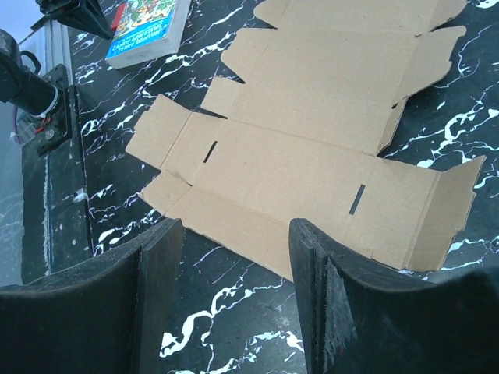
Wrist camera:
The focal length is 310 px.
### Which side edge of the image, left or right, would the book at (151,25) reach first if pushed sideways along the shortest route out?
Left.

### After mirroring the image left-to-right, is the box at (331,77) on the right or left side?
Left.

